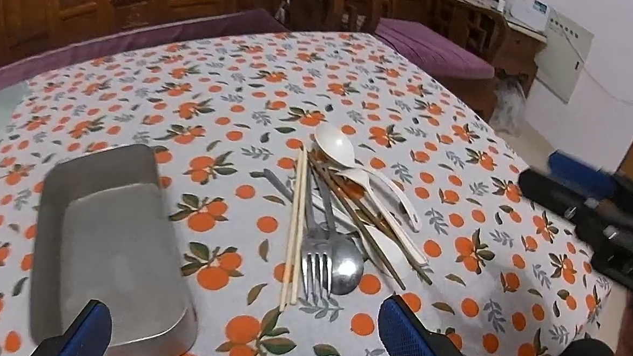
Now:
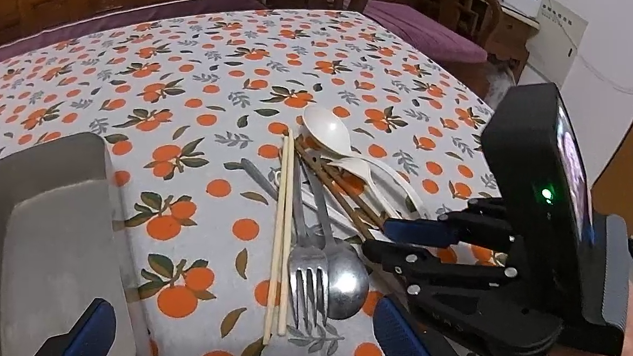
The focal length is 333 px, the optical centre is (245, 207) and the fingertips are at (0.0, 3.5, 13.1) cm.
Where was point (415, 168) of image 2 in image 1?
[409, 177]
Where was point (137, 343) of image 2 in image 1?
[184, 307]
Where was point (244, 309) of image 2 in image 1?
[265, 284]
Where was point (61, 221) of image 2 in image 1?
[115, 216]
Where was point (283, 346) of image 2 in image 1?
[295, 312]
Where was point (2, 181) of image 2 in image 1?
[63, 182]
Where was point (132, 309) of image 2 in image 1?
[180, 282]
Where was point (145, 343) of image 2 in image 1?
[188, 308]
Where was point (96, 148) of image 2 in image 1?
[149, 158]
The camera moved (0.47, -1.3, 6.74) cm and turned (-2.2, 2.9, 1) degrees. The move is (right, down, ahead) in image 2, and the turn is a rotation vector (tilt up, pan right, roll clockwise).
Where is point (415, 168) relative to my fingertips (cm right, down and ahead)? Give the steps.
Match in image 1: (409, 177)
Lens distortion: large, but it has little effect on this depth
Without the rotation = (409, 177) rotated by (2.2, -2.9, -1) degrees = (389, 162)
Disparity in x = 389 - 415 = -26 px
Pixels from centre = 389 - 245 = 144 px
Depth = (focal length * move right - pixels from centre * move ahead) / disparity = (333 * 0.47 - 144 * 6.74) / (-26) = (156.51 - 970.56) / (-26) = -814.05 / (-26) = 31.3 cm
Right of the camera: about 17.7 cm
Down from the camera: about -4.1 cm
Offset = (right, down, depth) - fingertips = (17.7, -4.1, 31.3) - (0.0, 3.5, 13.1) = (17.7, -7.6, 18.2) cm
If I closed now, would that point be between the fingertips? no
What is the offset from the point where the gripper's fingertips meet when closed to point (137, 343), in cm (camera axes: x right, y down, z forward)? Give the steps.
Match in image 1: (184, 307)
Lens distortion: too large to triangulate
Depth: about 15.1 cm
Right of the camera: about -5.4 cm
Down from the camera: about 6.8 cm
Offset = (right, down, depth) - fingertips = (-5.4, 6.8, 15.1) - (0.0, 3.5, 13.1) = (-5.4, 3.3, 2.0) cm
If I closed now, would that point be between the fingertips? no
